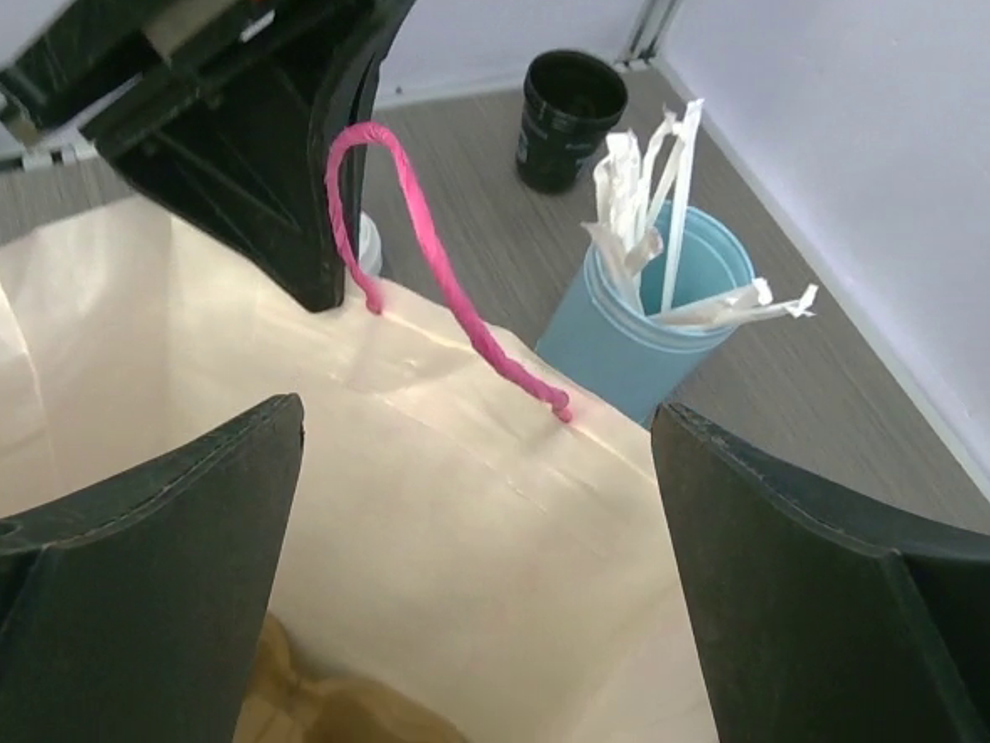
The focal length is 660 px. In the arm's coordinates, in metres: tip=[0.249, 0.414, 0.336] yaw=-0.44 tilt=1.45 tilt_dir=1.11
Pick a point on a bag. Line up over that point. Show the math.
Bag: pixel (477, 562)
Spot straight below the gripper: (404, 574)
Offset right in the image ~ 0.025 m
Offset up in the image ~ 0.000 m
Image right, in the arm's axes = (cos(yaw), sin(yaw)) = (cos(-0.44), sin(-0.44)) = (0.905, -0.426)
Image up, in the arm's axes = (-sin(yaw), cos(yaw)) = (0.426, 0.905)
Move = offset right * image right + offset up * image up = 0.025 * (0.905, -0.426) + 0.000 * (0.426, 0.905) = (0.023, -0.011) m
Goal = tip + move = (0.249, 0.414) + (0.023, -0.011) = (0.272, 0.403) m
Distance to move = sqrt(0.023**2 + (-0.011)**2) = 0.025 m
Lined up already (within 0.02 m)? 0.025 >= 0.02, so no
